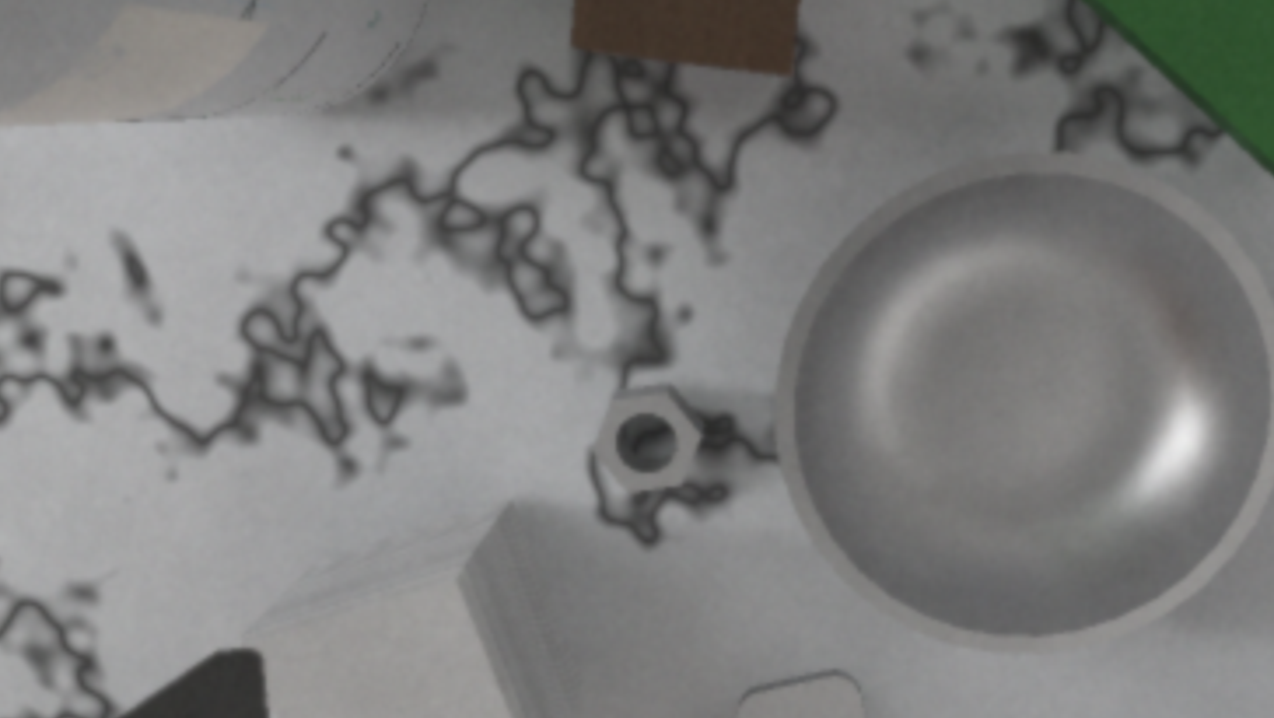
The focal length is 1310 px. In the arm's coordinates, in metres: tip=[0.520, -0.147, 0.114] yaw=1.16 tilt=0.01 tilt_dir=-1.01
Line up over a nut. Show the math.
Nut: at (631, 464)
Going straight down, the gripper lands at: (800, 428)
Error right in the image: about -0.029 m
Error up in the image: about -0.008 m
Image right, in the arm's axes = (cos(yaw), sin(yaw)) = (cos(1.16), sin(1.16)) = (0.399, 0.917)
Image up, in the arm's axes = (-sin(yaw), cos(yaw)) = (-0.917, 0.399)
Move = error right * image right + error up * image up = -0.029 * (0.399, 0.917) + (-0.008) * (-0.917, 0.399) = (-0.004, -0.030) m
Goal = tip + move = (0.520, -0.147) + (-0.004, -0.030) = (0.516, -0.177) m
Distance to move = sqrt((-0.004)^2 + (-0.030)^2) = 0.030 m
Already lined up (within 0.02 m)? 0.030 >= 0.02, so no
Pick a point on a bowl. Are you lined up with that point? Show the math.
Bowl: at (1034, 404)
Going straight down, the gripper lands at: (800, 428)
Error right in the image: about 0.038 m
Error up in the image: about -0.001 m
Image right, in the arm's axes = (cos(yaw), sin(yaw)) = (cos(1.16), sin(1.16)) = (0.399, 0.917)
Image up, in the arm's axes = (-sin(yaw), cos(yaw)) = (-0.917, 0.399)
Move = error right * image right + error up * image up = 0.038 * (0.399, 0.917) + (-0.001) * (-0.917, 0.399) = (0.016, 0.034) m
Goal = tip + move = (0.520, -0.147) + (0.016, 0.034) = (0.536, -0.113) m
Distance to move = sqrt(0.016^2 + 0.034^2) = 0.038 m
Lined up (within 0.02 m)? 0.038 >= 0.02, so no
